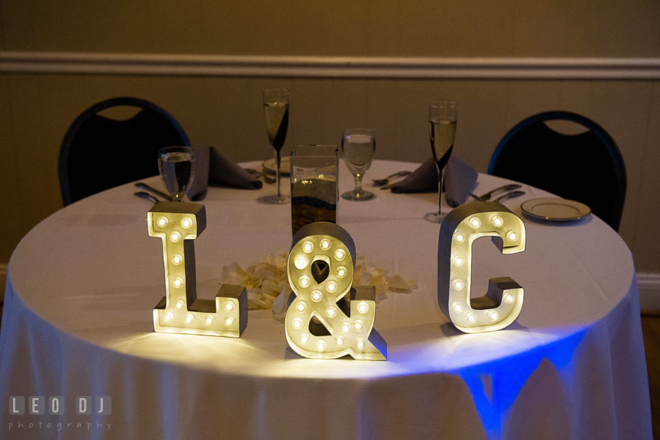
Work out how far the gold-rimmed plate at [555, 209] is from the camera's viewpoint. Approximately 5.7 feet
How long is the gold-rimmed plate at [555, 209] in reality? Approximately 0.5 feet
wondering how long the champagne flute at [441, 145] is Approximately 0.8 feet
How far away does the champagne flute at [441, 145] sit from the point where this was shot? Approximately 5.5 feet
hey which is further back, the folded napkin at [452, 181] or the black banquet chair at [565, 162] The black banquet chair
